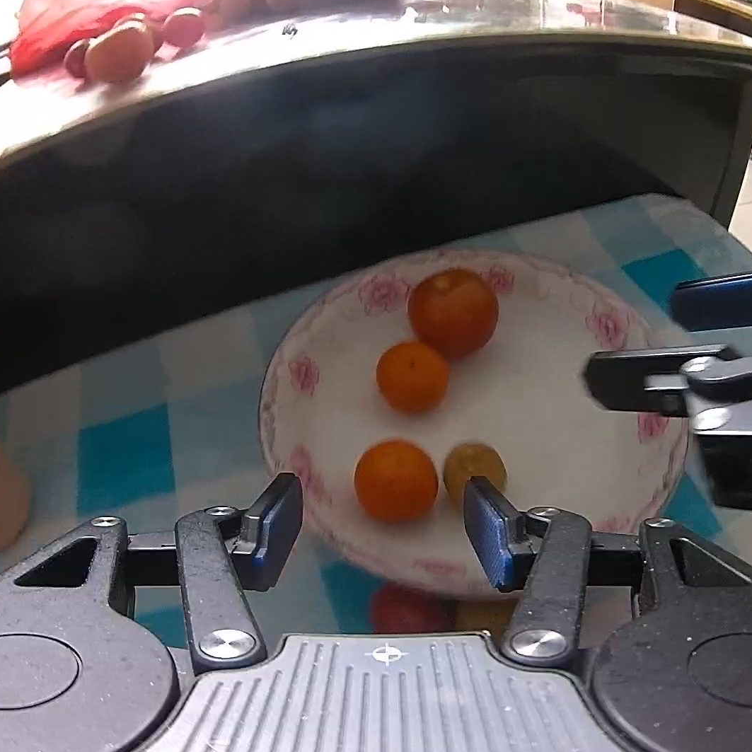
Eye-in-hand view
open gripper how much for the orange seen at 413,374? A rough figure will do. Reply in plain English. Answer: To grasp the orange seen at 413,374, the gripper must open about 3 centimetres.
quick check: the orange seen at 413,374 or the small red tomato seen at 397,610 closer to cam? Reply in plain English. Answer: Between the small red tomato seen at 397,610 and the orange seen at 413,374, the nearer to the camera turns out to be the small red tomato.
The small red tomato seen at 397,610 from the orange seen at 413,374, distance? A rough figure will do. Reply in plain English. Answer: The Euclidean distance from the small red tomato seen at 397,610 to the orange seen at 413,374 measures 10 centimetres.
